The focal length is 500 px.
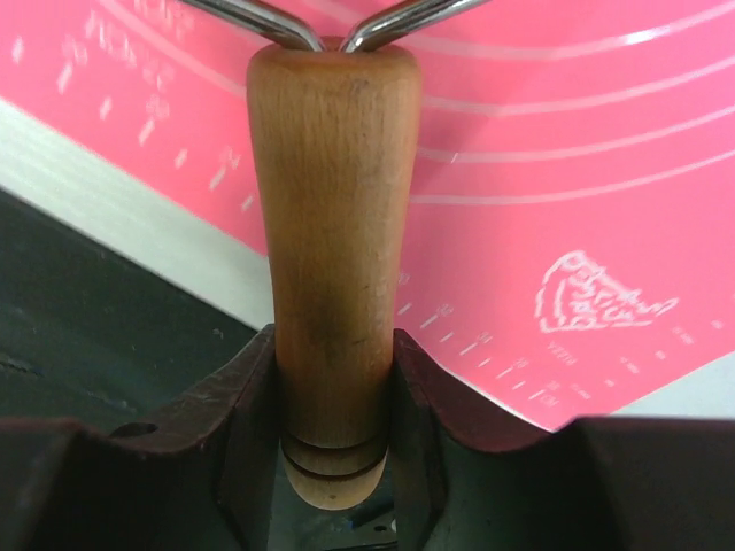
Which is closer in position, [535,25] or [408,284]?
[535,25]

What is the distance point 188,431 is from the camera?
69 millimetres

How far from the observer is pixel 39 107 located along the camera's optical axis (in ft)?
0.35

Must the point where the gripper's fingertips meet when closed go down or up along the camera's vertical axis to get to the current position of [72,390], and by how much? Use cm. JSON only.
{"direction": "down", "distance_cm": 2.3}

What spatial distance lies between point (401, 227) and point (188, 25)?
0.196 ft

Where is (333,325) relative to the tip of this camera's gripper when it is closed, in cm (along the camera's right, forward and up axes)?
(0.3, -4.2, 0.7)

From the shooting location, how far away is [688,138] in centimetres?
12.1

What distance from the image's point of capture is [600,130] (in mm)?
119

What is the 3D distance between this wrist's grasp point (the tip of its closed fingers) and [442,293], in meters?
0.04

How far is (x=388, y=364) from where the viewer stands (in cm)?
12.3

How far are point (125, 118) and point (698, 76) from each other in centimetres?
12.8

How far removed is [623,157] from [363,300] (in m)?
0.07

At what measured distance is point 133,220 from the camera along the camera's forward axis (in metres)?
0.13

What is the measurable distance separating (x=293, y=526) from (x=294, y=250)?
7.52 inches

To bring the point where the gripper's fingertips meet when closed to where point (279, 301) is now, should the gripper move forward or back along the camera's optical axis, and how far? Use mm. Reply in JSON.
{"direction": "back", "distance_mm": 38}

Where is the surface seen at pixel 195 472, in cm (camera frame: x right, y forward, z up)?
(-2.0, 5.8, -2.3)

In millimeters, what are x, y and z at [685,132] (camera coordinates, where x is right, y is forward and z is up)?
(75, 120, 34)

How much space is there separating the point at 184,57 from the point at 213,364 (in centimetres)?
10.0

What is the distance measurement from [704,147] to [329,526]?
218 mm

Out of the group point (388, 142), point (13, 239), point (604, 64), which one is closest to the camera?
point (388, 142)

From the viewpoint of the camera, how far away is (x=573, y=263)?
145 mm

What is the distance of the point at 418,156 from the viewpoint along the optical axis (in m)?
0.12

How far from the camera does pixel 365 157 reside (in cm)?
8.8

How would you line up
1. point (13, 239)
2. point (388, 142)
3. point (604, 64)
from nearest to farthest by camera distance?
point (388, 142) → point (604, 64) → point (13, 239)

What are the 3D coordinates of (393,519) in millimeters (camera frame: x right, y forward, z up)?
(12, 238, -116)

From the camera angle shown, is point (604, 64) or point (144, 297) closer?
point (604, 64)
